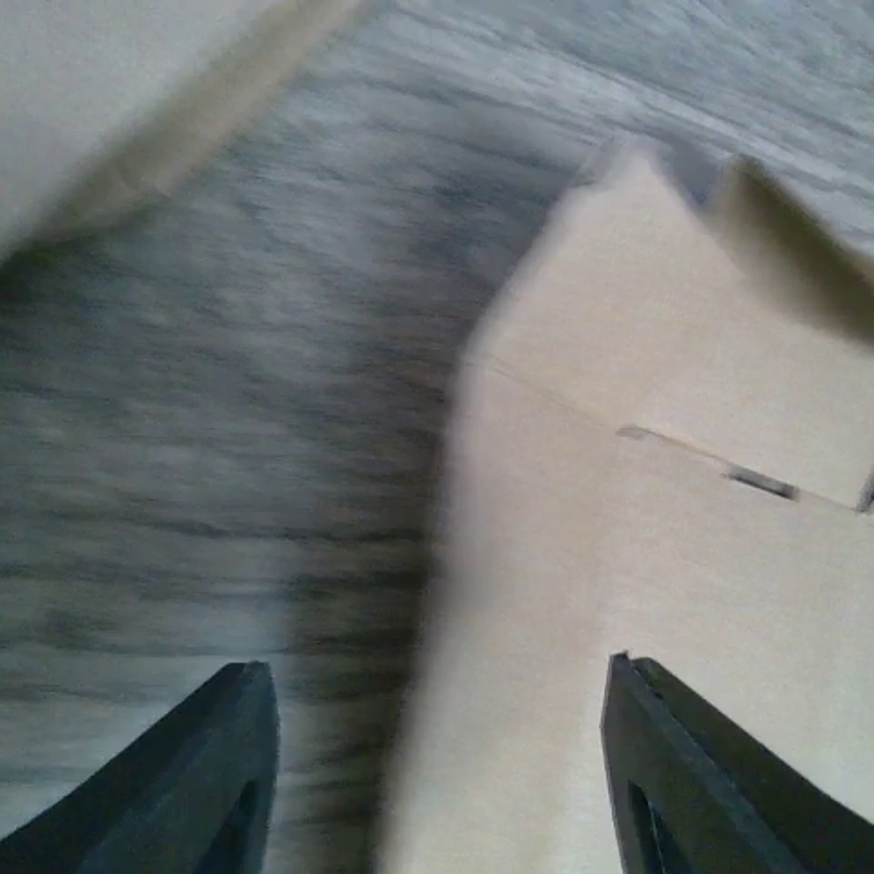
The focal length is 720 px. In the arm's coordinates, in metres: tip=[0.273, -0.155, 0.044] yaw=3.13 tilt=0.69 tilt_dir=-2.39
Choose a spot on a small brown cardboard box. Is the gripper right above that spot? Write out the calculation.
Small brown cardboard box: at (667, 354)
Going straight down, the gripper lands at: (334, 642)
Offset right in the picture ≈ 0.076 m
Offset up in the picture ≈ 0.055 m
Picture right, in the arm's axes = (cos(yaw), sin(yaw)) = (cos(3.13), sin(3.13)) = (-1.000, 0.012)
Picture up, in the arm's axes = (-sin(yaw), cos(yaw)) = (-0.012, -1.000)
Move = offset right * picture right + offset up * picture up = 0.076 * (-1.000, 0.012) + 0.055 * (-0.012, -1.000) = (-0.077, -0.054) m
Goal = tip + move = (0.273, -0.155) + (-0.077, -0.054) = (0.196, -0.209) m
Length of the move = sqrt((-0.077)^2 + (-0.054)^2) = 0.094 m
Lined up (within 0.02 m)? 0.094 >= 0.02, so no
